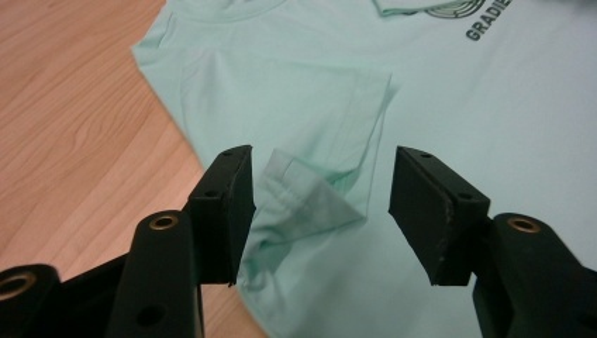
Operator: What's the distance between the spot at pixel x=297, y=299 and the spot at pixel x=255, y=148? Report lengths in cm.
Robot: about 8.3 centimetres
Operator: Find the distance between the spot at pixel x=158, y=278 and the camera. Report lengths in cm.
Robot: about 5.5 centimetres
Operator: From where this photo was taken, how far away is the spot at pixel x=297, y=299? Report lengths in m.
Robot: about 0.137 metres
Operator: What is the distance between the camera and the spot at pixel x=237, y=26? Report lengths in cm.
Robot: about 22.1 centimetres
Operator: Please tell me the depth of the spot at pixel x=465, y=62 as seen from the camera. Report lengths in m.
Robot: about 0.189 metres
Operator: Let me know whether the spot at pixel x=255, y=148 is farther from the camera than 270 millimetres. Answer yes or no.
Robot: no
